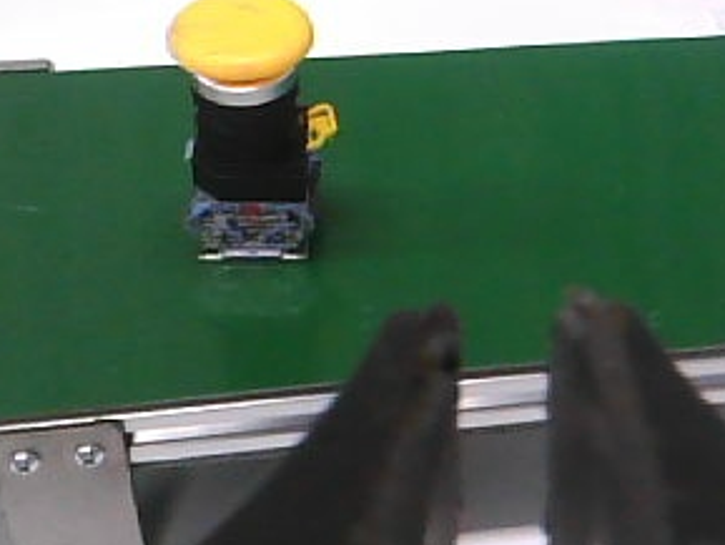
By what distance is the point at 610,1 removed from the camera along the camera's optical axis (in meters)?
0.580

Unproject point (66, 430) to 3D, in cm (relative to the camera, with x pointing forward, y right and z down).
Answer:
(32.7, -7.3, 3.8)

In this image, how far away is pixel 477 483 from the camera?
0.389m

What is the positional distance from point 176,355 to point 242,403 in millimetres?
23

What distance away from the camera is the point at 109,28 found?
1.854 ft

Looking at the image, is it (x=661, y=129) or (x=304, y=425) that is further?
(x=661, y=129)

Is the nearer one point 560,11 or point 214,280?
point 214,280

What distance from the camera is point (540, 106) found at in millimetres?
414

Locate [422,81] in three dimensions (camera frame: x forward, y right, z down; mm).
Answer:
(425, 20, -66)

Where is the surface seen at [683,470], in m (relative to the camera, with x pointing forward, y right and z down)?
(0.084, 0.022, 0.013)

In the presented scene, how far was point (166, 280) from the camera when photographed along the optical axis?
35.9 centimetres

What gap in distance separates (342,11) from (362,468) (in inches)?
19.97

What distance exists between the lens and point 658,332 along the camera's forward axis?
0.341 metres

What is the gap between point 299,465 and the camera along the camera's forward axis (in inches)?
3.52

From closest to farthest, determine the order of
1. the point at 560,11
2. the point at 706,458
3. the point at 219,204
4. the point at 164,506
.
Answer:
the point at 706,458, the point at 219,204, the point at 164,506, the point at 560,11

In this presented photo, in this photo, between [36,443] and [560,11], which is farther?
[560,11]

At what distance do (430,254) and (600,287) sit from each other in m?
0.051

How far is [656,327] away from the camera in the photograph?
34.1 cm

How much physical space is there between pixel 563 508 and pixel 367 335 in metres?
0.233

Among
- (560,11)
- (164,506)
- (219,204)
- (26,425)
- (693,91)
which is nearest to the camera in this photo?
(26,425)

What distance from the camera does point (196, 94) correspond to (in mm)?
323

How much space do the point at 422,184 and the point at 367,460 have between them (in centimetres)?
30.1

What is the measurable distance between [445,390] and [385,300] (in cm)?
24.9
